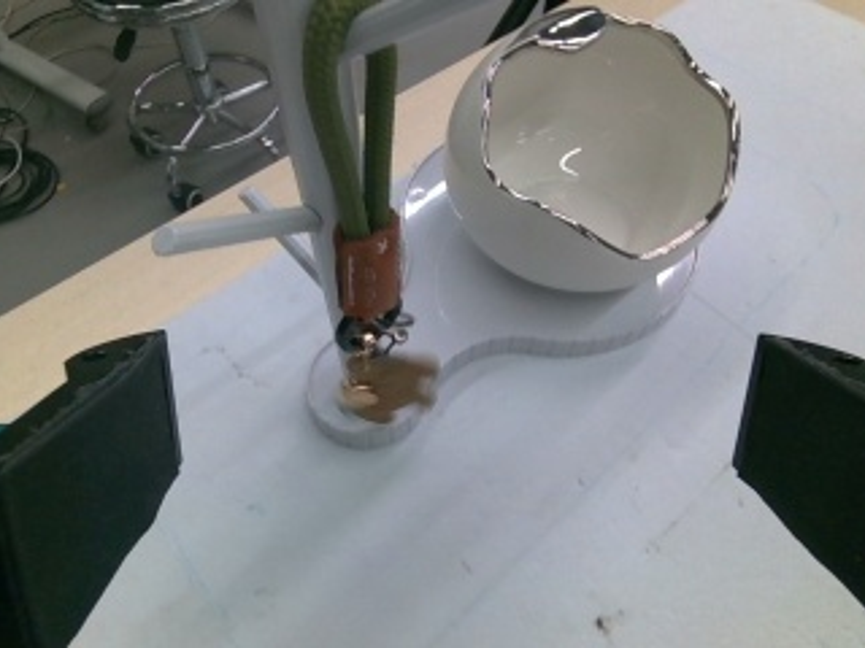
the eggshell-shaped bowl at (593, 141) span across = 13.9 centimetres
the eggshell-shaped bowl at (593, 141) depth (from camera) = 31.5 centimetres
